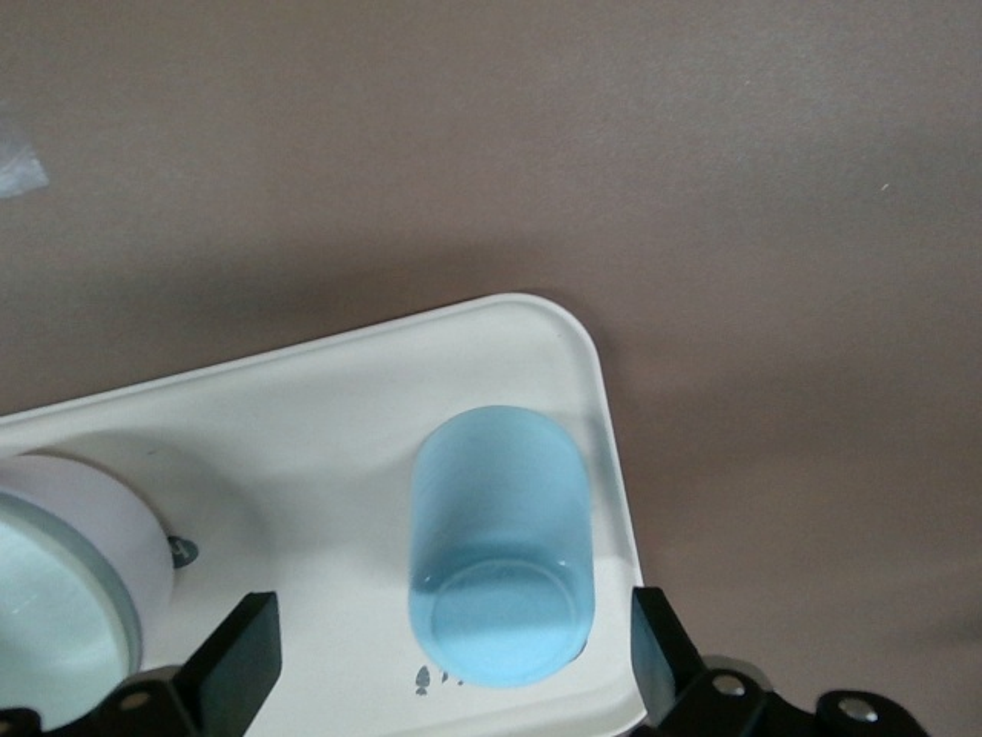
Input: Should someone push the white round jar near [63, 553] leftward, as the camera sees it, to bring it within the gripper's reach?
Output: no
Input: If this photo were rotated 180 degrees, would the white round jar near [63, 553] end up left of centre?
Output: no
